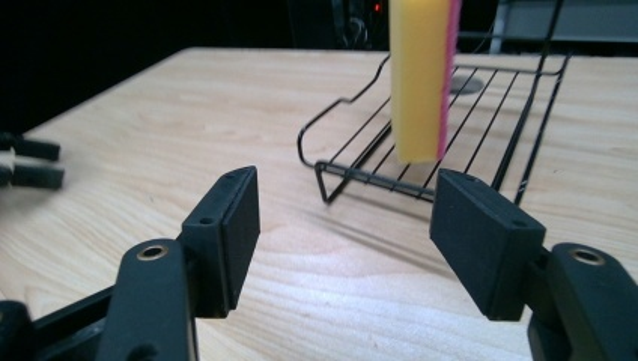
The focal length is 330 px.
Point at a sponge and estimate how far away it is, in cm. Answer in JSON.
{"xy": [423, 18], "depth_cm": 16.2}
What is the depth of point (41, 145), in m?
0.38
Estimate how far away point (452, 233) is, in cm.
9.0
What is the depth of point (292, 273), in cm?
21.3
